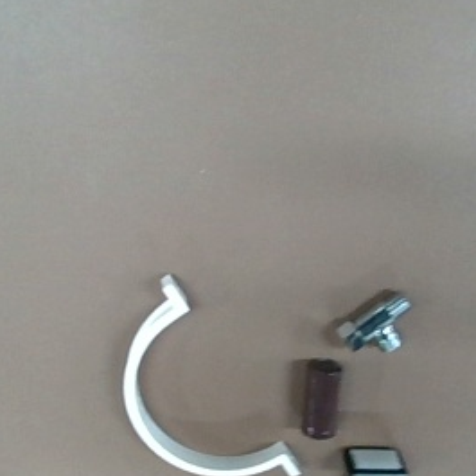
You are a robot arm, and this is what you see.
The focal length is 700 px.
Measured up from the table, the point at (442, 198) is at 0 inches.
